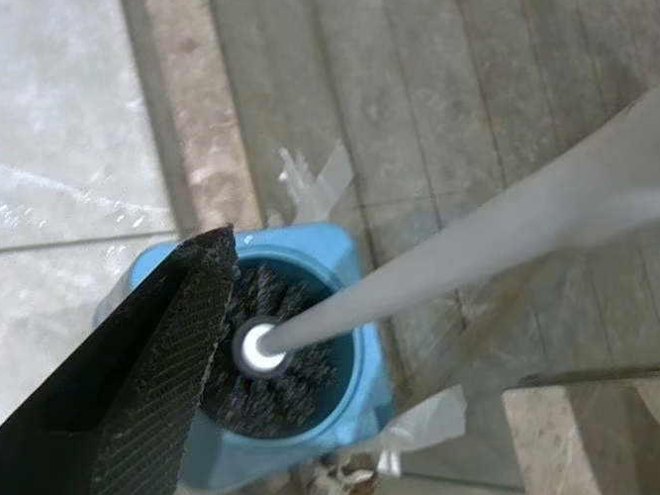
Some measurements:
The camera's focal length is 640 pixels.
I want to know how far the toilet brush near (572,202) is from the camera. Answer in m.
Around 0.120 m
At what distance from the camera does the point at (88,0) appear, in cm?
Around 46.7 cm
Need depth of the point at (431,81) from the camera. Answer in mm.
Around 549 mm
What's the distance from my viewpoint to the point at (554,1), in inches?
Around 25.4 in
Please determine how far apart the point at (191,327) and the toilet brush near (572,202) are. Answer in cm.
Around 7.4 cm
